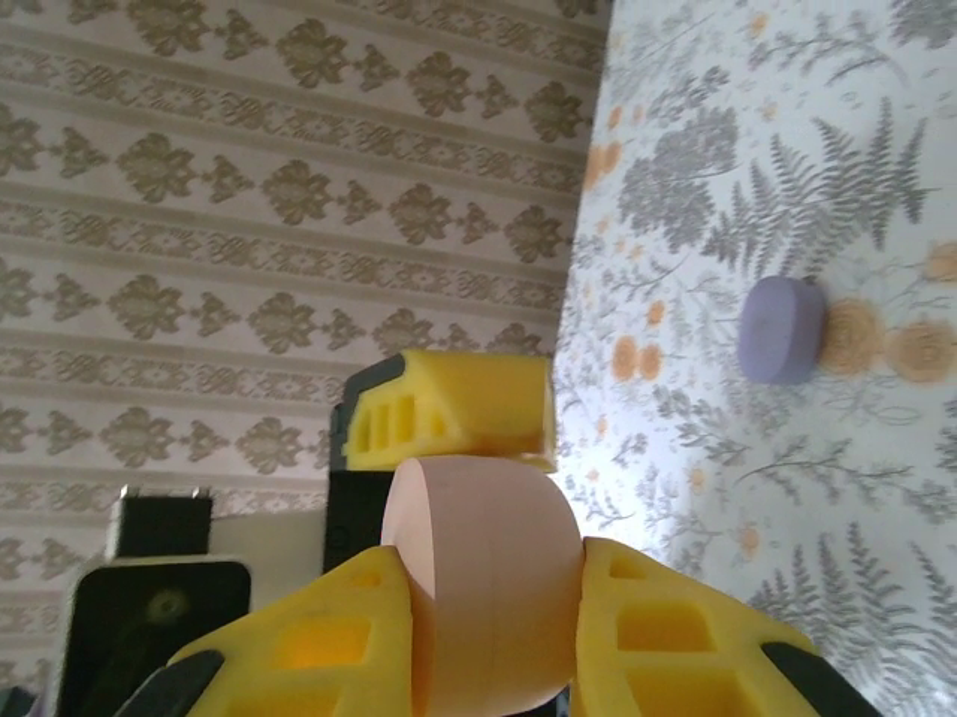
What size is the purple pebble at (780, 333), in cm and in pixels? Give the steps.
Actual size ≈ 5.6 cm
Edges: (773, 382), (789, 277)
Size in pixels = √((789 - 773)² + (382 - 277)²) = 106 px
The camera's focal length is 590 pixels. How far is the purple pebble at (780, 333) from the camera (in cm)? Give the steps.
Distance from the camera = focal length × actual size / size in pixels = 590 × 5.6 / 106 = 31.2 cm
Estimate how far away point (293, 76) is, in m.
0.602
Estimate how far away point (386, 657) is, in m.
0.066
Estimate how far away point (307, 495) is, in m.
0.684
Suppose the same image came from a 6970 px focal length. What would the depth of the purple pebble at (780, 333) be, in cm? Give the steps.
Distance from the camera = focal length × actual size / size in pixels = 6970 × 5.6 / 106 = 368.2 cm
